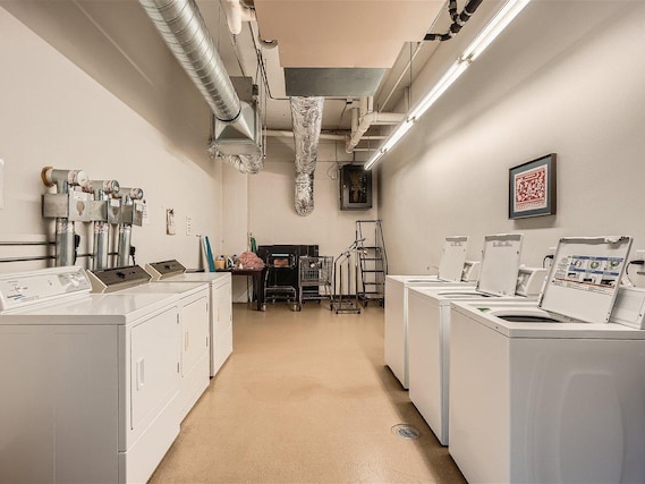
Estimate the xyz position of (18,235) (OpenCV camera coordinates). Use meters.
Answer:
(-1.59, -0.04, 1.69)

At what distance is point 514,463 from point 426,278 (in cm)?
204

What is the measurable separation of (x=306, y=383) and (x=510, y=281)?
1.79 metres

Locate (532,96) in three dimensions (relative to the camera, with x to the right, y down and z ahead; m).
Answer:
(1.42, -0.99, 2.33)

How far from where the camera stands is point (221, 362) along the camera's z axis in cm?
323

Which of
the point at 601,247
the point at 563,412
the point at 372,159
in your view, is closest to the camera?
the point at 563,412

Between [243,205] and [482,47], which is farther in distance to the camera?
[243,205]

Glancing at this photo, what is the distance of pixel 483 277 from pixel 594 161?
972 millimetres

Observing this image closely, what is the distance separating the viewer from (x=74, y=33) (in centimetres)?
210

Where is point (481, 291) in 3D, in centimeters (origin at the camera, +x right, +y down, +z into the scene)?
(112, 35, 240)

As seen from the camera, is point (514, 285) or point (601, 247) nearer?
point (601, 247)

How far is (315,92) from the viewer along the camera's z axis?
11.8 ft

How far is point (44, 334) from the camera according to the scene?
1363mm

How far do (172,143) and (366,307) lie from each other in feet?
14.3

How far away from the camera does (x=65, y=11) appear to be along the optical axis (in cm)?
201

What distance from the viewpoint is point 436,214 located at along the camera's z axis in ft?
13.2

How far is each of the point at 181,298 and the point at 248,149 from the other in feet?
9.12

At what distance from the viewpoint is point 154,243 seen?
327cm

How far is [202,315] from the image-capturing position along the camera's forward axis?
270cm

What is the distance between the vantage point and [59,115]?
6.47 feet

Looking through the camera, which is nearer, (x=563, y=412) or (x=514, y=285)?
(x=563, y=412)

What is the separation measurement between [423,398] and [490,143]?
2099 millimetres

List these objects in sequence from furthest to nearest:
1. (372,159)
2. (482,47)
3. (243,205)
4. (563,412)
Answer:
(243,205)
(372,159)
(482,47)
(563,412)
